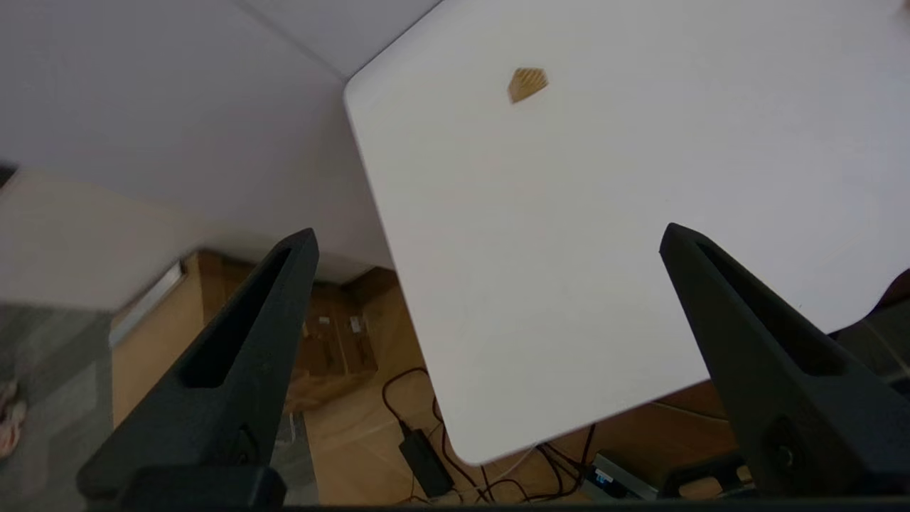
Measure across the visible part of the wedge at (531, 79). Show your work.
Physical size ≈ 4.9 cm
Endpoints: (507, 90), (545, 73)
Size in pixels = √((545 − 507)² + (90 − 73)²) = 42 px
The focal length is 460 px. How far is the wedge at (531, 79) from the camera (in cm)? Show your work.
Distance = focal length × physical size ÷ size in pixels = 460 × 4.9 ÷ 42 = 53.7 cm
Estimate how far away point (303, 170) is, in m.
0.894
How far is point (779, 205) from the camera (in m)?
0.408
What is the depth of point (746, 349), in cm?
8.6
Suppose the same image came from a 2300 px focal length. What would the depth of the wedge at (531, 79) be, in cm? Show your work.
Distance = focal length × physical size ÷ size in pixels = 2300 × 4.9 ÷ 42 = 268.3 cm
